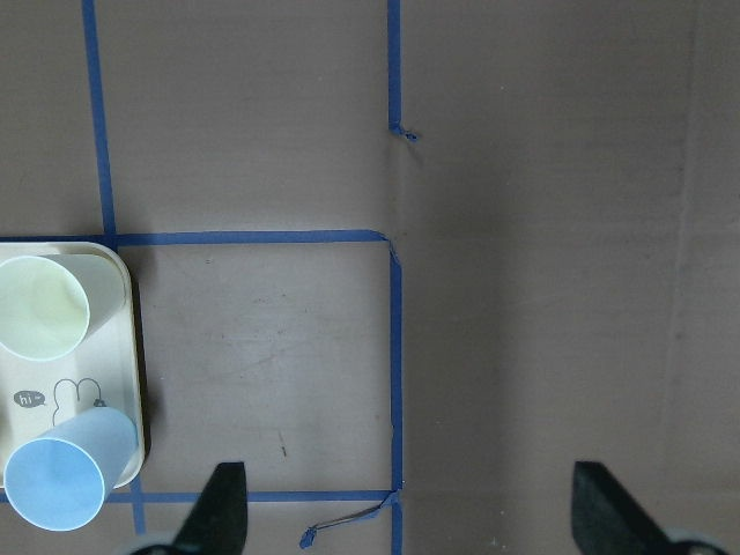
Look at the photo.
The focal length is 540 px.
1. Along the viewing direction, how far away is the point at x=38, y=374?
Approx. 47.9cm.
2. Estimate depth: the point at x=698, y=452.
Approx. 48.6cm.
3. Give me the range from the camera to the point at x=145, y=246.
Approx. 45.6cm.
4. Range to the point at x=137, y=231?
Approx. 45.4cm.
5. Estimate the distance from the camera to the point at x=211, y=428.
Approx. 48.5cm.
6. Where along the depth axis is the point at x=338, y=486, counting from the camera?
Approx. 49.3cm.
7. Along the viewing direction, how far away is the point at x=195, y=379?
Approx. 47.7cm.
